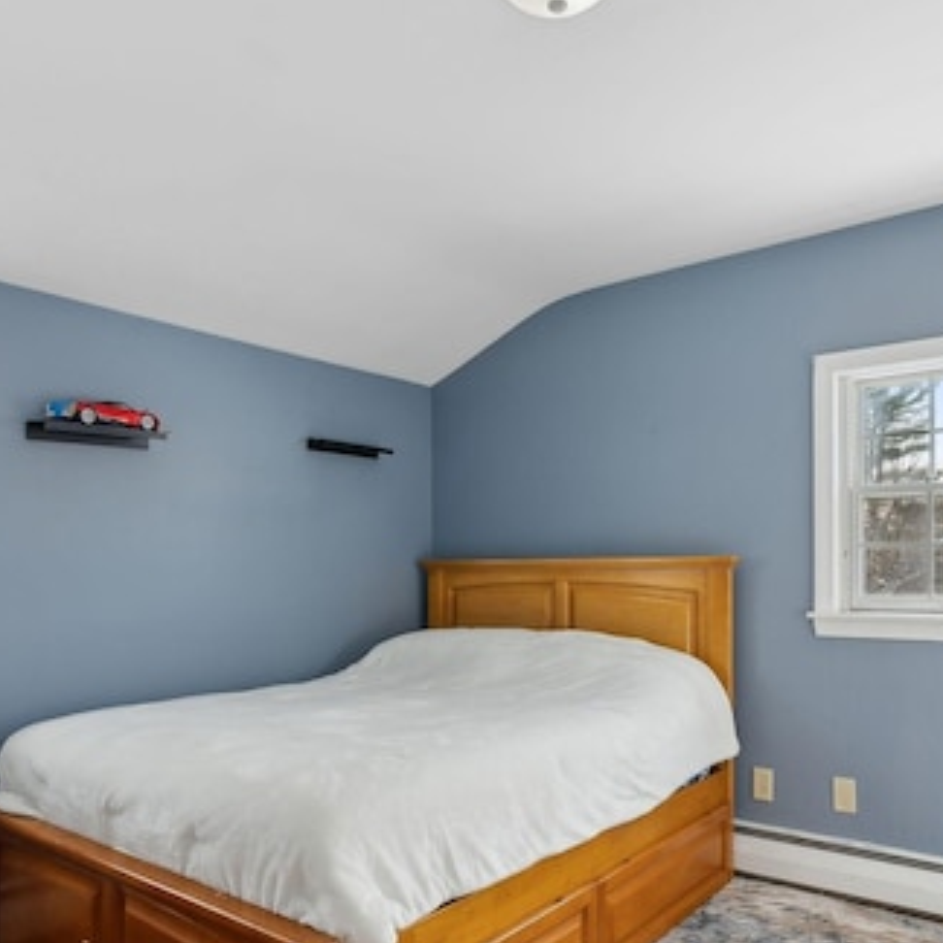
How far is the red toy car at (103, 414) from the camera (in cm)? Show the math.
Endpoints: (45, 407), (160, 419)
Real size ≈ 38.6 cm
Apparent size = √((160 - 45)² + (419 - 407)²) = 116 px
Focal length ≈ 860 px
Depth = focal length × real size / apparent size = 860 × 38.6 / 116 = 286.2 cm
